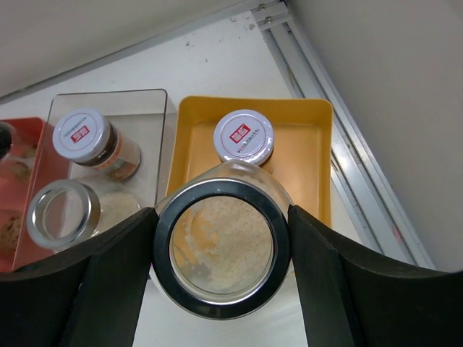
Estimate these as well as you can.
- width across the bottle at (87, 140): 2.2 in
- distance camera to the bottle at (87, 140): 11.9 in
- measured depth of the yellow tray at (299, 162): 14.4 in
- true length of the bottle at (87, 140): 4.2 in
